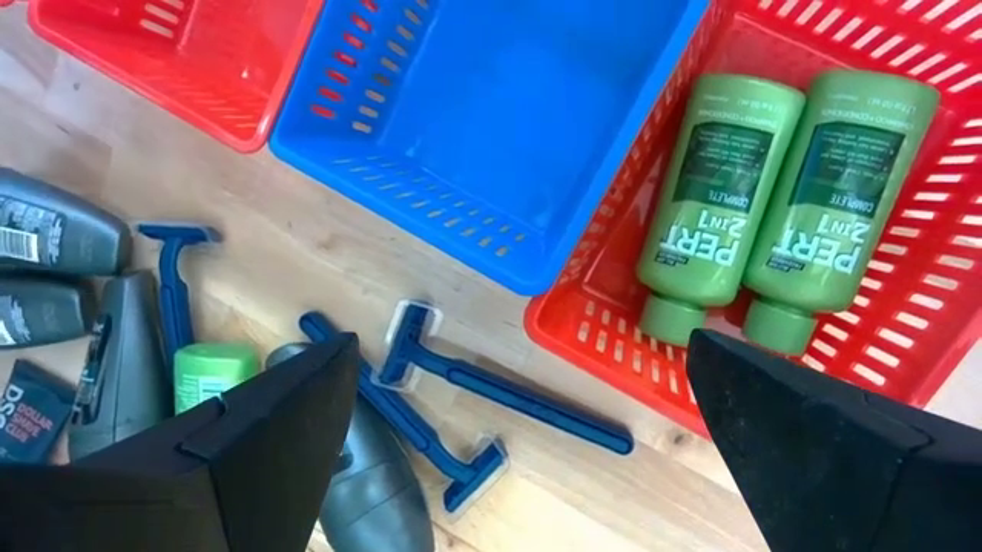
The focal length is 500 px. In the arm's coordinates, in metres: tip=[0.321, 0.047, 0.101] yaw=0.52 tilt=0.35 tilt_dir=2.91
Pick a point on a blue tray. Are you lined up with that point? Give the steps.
Blue tray: pixel (468, 105)
Where the gripper would land: (577, 293)
Error right in the image ≈ -0.049 m
Error up in the image ≈ 0.076 m
Image right, in the arm's axes = (cos(yaw), sin(yaw)) = (cos(0.52), sin(0.52)) = (0.868, 0.497)
Image up, in the arm's axes = (-sin(yaw), cos(yaw)) = (-0.497, 0.868)
Move = error right * image right + error up * image up = -0.049 * (0.868, 0.497) + 0.076 * (-0.497, 0.868) = (-0.080, 0.042) m
New position = tip + move = (0.321, 0.047) + (-0.080, 0.042) = (0.241, 0.089) m
Distance to move = sqrt((-0.080)^2 + 0.042^2) = 0.090 m
Lined up (within 0.02 m)? 0.090 >= 0.02, so no
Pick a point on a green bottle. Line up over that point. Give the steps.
Green bottle: pixel (744, 108)
Where the gripper would land: (577, 293)
Error right in the image ≈ 0.055 m
Error up in the image ≈ 0.066 m
Image right, in the arm's axes = (cos(yaw), sin(yaw)) = (cos(0.52), sin(0.52)) = (0.868, 0.497)
Image up, in the arm's axes = (-sin(yaw), cos(yaw)) = (-0.497, 0.868)
Move = error right * image right + error up * image up = 0.055 * (0.868, 0.497) + 0.066 * (-0.497, 0.868) = (0.015, 0.085) m
New position = tip + move = (0.321, 0.047) + (0.015, 0.085) = (0.336, 0.132) m
Distance to move = sqrt(0.015^2 + 0.085^2) = 0.086 m
Lined up to begin with (within 0.02 m)? 0.086 >= 0.02, so no
